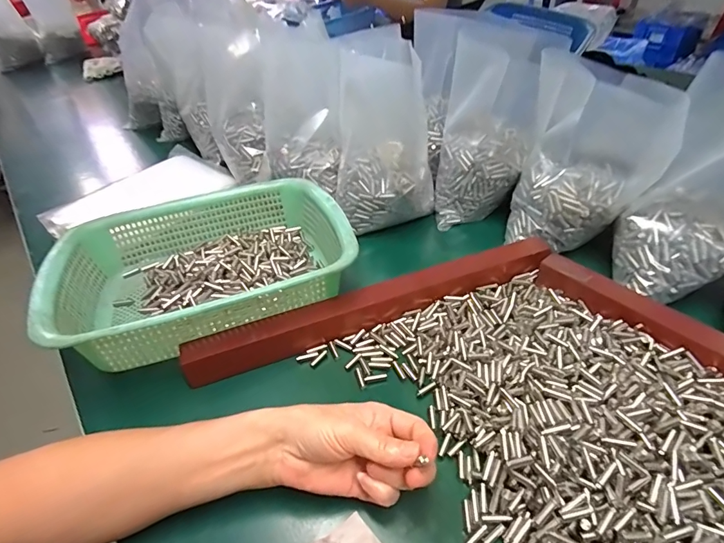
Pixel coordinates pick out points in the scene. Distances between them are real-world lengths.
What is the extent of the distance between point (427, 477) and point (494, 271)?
25.2 centimetres

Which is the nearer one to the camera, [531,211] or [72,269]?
[72,269]

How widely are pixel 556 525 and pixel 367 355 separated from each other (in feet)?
0.66

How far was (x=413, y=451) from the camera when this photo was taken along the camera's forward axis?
262 mm

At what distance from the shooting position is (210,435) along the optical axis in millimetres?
290

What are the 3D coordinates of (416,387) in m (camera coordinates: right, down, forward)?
(0.050, 0.106, 0.369)

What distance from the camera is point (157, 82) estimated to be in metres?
0.79

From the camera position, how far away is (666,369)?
348mm

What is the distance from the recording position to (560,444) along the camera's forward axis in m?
0.28

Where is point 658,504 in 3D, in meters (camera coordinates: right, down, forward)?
(0.188, 0.148, 0.258)

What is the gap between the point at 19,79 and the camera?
1211mm

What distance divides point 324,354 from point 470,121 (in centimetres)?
35.0

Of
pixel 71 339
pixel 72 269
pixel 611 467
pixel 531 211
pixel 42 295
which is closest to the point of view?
pixel 611 467

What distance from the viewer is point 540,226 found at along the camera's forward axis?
47.6 centimetres

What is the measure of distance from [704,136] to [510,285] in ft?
0.71

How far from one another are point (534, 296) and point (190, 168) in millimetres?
590

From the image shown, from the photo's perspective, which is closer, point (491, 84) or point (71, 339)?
point (71, 339)

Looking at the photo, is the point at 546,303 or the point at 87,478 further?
the point at 546,303

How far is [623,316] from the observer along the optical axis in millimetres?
393

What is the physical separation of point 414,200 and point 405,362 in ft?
0.75

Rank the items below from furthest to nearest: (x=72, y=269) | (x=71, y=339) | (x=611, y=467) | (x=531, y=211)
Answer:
(x=531, y=211), (x=72, y=269), (x=71, y=339), (x=611, y=467)

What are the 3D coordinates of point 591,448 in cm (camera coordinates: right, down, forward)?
(15.8, 12.2, 28.0)

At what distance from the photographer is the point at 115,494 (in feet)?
0.89
